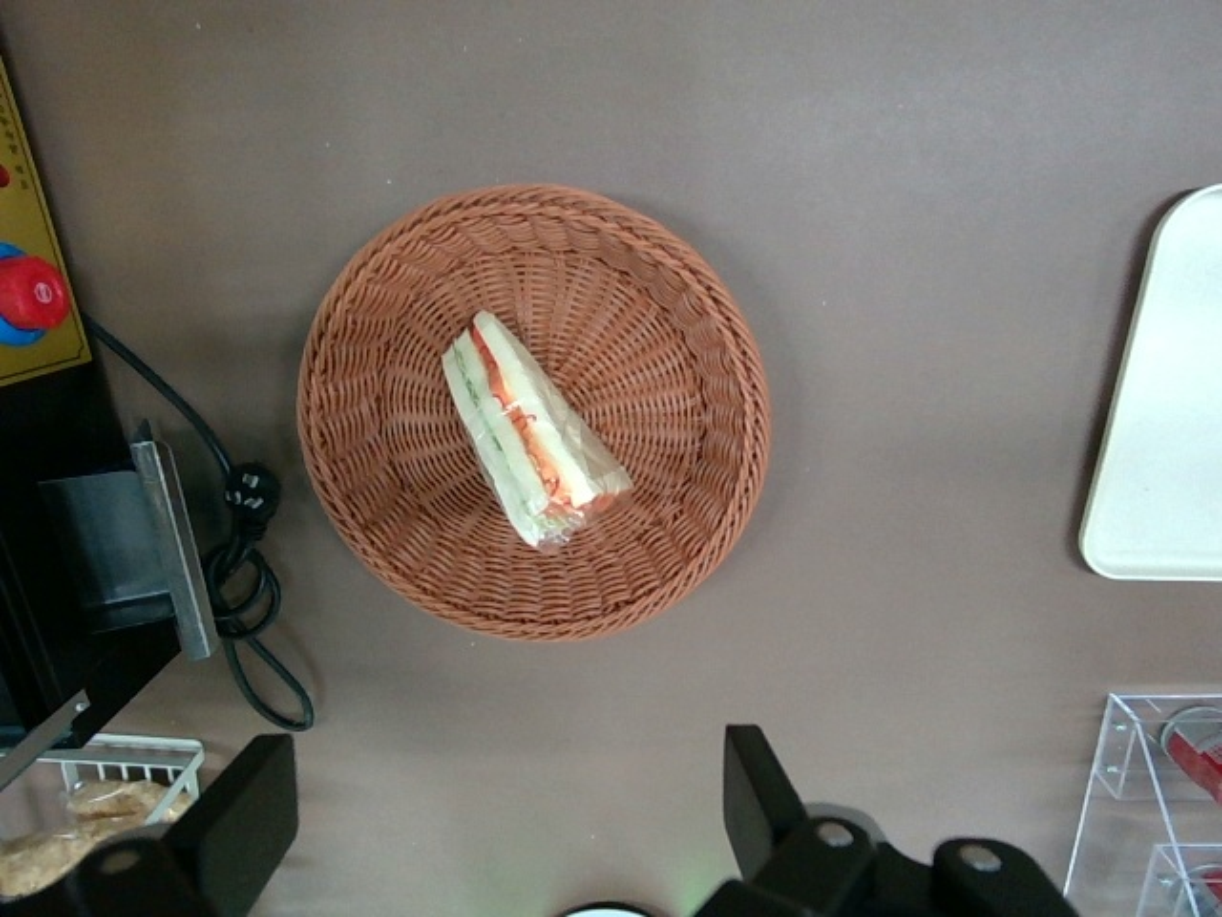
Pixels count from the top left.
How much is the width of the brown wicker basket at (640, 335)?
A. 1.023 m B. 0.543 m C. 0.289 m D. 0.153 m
C. 0.289 m
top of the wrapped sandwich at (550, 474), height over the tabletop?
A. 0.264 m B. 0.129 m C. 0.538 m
B. 0.129 m
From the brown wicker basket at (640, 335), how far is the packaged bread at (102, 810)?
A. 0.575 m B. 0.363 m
A. 0.575 m
